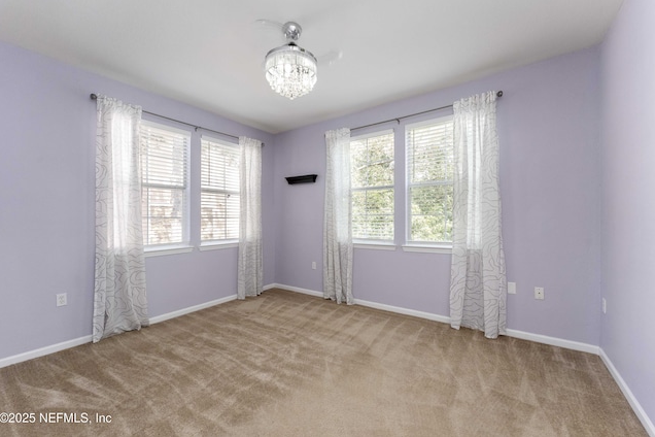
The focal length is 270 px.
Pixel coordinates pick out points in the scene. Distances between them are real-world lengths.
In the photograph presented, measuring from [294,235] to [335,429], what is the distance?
10.4ft

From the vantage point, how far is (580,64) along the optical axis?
241cm

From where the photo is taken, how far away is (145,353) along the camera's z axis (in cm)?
242

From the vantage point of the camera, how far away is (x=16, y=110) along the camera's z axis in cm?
227

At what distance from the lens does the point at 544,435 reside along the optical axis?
148 cm

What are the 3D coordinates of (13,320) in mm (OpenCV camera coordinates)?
(-2603, 841, 2247)

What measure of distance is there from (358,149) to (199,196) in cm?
228

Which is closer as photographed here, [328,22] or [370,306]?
[328,22]

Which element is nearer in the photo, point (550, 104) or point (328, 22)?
point (328, 22)

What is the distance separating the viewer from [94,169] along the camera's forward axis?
2.69m

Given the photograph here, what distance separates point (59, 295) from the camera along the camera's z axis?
248 centimetres

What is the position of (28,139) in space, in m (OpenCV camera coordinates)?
(-2.57, -0.68, 2.32)

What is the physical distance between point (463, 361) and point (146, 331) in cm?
313

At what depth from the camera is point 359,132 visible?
3772 millimetres

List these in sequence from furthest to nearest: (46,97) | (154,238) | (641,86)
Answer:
(154,238), (46,97), (641,86)

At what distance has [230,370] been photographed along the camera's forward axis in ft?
7.07

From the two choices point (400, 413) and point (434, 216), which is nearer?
point (400, 413)

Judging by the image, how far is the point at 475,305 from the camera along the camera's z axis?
9.43ft

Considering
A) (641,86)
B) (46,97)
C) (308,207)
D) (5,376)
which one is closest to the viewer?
(641,86)

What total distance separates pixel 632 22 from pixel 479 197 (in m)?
1.55

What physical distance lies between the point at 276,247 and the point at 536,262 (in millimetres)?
3613

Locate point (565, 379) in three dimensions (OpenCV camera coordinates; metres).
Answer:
(1.74, 1.18, 1.98)

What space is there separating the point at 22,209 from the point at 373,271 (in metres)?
3.58
